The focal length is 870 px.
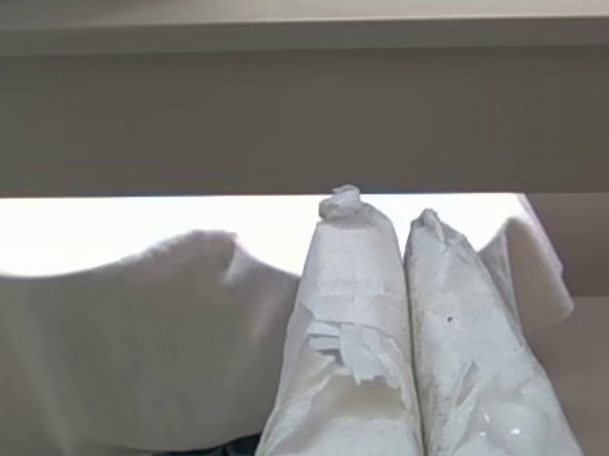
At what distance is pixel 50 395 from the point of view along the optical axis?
28.45 inches

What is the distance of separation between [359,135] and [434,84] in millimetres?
47

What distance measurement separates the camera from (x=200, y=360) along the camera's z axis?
0.704 meters

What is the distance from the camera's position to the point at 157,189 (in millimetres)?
485

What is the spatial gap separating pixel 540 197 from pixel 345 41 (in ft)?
1.809

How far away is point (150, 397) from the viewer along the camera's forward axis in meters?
0.724

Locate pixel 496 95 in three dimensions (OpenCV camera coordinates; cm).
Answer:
(9.5, -6.6, 43.7)

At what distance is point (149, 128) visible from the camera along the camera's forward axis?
45.8 cm

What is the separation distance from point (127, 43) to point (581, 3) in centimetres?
21.5

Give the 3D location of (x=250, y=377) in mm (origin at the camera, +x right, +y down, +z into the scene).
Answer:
(-45, 121, 697)

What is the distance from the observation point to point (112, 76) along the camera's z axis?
43.8 centimetres

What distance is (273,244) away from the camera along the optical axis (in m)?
0.673

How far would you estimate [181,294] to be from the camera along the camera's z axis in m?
0.685

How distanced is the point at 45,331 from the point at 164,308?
0.098 m

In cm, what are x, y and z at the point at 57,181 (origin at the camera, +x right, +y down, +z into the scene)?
(-13.6, -2.5, 48.5)

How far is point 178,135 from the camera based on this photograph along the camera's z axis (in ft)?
1.510

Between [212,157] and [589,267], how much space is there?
61.8cm

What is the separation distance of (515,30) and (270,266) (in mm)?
309
